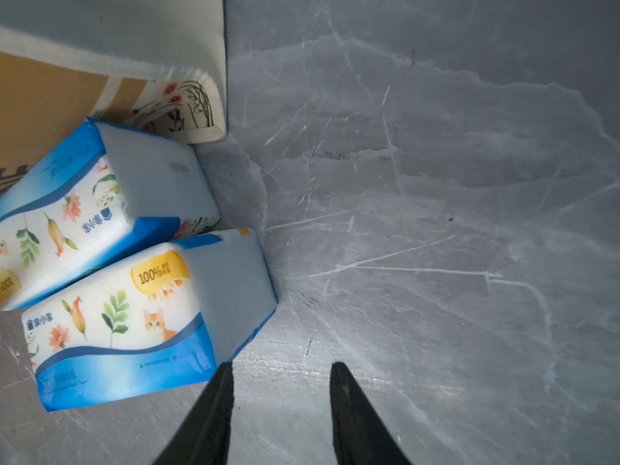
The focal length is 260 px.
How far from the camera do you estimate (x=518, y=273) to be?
0.172 metres

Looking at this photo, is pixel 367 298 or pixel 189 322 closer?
pixel 189 322

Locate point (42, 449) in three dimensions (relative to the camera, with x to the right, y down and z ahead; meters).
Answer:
(-0.316, 0.240, 0.282)

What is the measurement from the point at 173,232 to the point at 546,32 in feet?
0.809

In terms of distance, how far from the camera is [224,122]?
204 millimetres

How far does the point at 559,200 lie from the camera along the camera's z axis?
16.6 cm

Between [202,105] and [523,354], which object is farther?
[202,105]

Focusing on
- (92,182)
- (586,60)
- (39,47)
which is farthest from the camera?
(586,60)

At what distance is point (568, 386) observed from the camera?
17.0cm

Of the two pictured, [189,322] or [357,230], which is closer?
[189,322]

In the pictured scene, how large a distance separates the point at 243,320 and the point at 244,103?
0.154 meters

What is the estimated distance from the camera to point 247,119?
20.4 centimetres

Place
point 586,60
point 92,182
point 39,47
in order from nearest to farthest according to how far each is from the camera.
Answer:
1. point 39,47
2. point 92,182
3. point 586,60

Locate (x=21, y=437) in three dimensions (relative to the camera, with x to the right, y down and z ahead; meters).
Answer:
(-0.355, 0.235, 0.290)

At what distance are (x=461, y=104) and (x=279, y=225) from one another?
0.140m

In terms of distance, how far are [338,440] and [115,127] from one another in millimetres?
178

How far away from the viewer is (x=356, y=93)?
0.186 meters

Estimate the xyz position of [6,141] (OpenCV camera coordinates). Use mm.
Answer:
(-146, -41, 111)

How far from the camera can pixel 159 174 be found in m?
0.158

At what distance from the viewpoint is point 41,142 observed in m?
0.126

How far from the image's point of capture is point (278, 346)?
20.9 cm

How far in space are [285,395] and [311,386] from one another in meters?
0.024

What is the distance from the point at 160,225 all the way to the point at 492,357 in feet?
0.711
